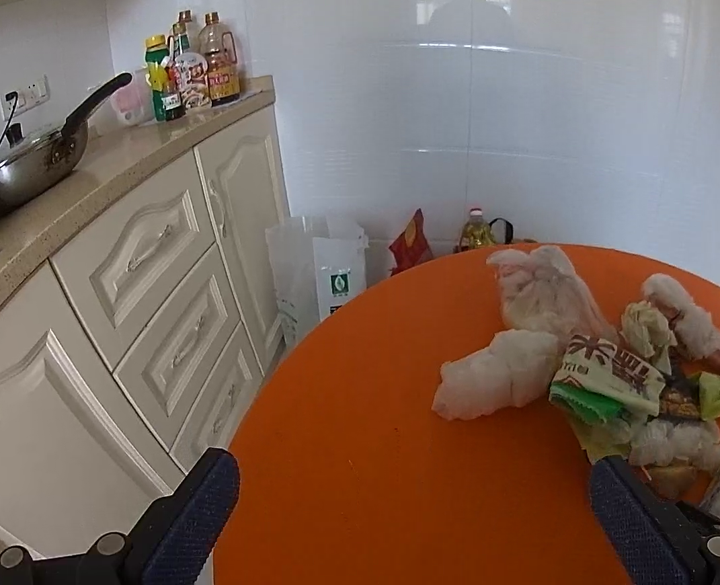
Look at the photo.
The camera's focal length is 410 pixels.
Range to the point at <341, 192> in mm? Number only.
1253
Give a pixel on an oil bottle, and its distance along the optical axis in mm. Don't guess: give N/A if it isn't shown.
<474, 228>, 1202 mm
